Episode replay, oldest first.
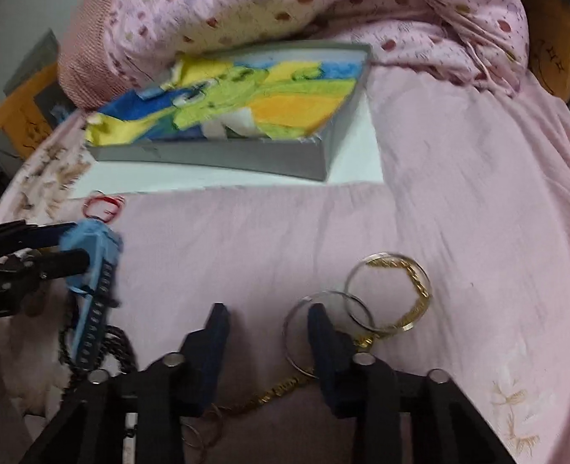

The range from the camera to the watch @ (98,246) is 14.9cm.
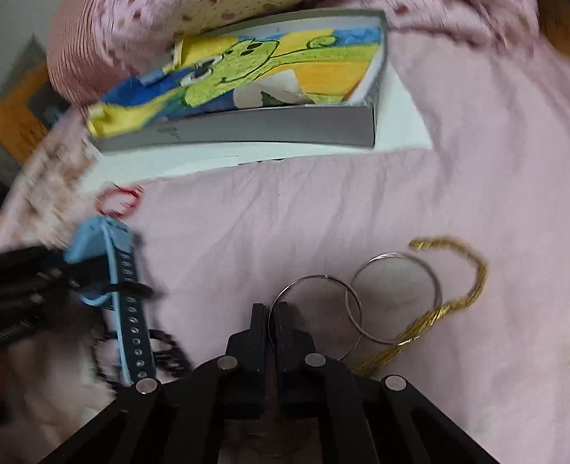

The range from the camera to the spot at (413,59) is 19.0cm.
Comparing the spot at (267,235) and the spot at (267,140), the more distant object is the spot at (267,140).
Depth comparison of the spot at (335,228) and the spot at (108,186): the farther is the spot at (108,186).
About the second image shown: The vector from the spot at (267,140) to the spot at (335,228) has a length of 8.7cm.
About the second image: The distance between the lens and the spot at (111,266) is 12.7cm.
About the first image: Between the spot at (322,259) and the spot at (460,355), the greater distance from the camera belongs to the spot at (322,259).
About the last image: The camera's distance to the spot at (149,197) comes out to 18.5cm.
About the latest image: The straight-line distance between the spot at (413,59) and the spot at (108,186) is 33.5cm.
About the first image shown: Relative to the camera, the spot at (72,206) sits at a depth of 23.6cm.
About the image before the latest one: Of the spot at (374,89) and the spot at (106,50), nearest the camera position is the spot at (374,89).
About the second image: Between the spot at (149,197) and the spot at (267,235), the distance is 11.4cm.
